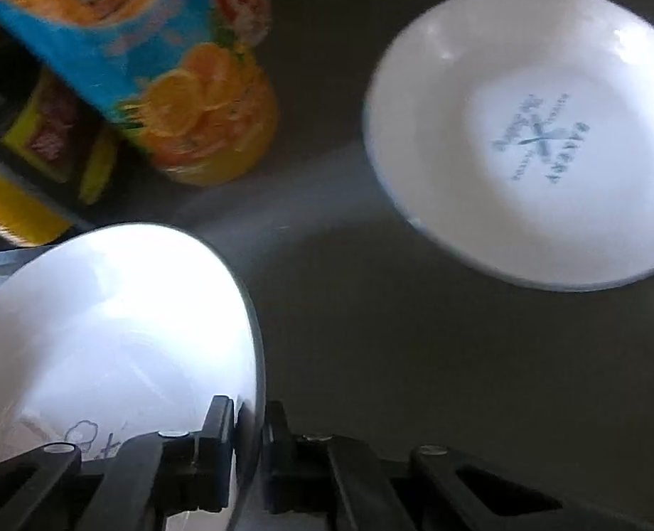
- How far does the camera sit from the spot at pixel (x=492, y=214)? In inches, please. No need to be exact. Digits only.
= 10
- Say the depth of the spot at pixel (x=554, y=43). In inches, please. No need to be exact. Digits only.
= 10
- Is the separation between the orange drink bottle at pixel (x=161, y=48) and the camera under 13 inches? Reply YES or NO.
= YES.
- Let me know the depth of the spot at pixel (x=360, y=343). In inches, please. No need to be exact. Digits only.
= 10
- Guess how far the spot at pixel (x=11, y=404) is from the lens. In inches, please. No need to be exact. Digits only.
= 8
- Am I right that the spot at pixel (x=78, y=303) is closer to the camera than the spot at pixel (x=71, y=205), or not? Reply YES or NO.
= YES.
